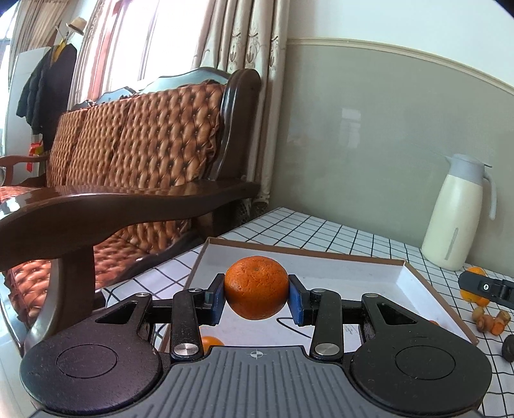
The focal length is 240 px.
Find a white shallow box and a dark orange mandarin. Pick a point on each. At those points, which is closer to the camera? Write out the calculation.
White shallow box: at (414, 283), depth ~ 31.1 cm
Dark orange mandarin: at (256, 286), depth ~ 12.4 cm
Compare the depths: 12.4 < 31.1
Closer: dark orange mandarin
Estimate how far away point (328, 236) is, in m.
0.542
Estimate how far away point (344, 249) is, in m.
0.482
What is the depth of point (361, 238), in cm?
56.4
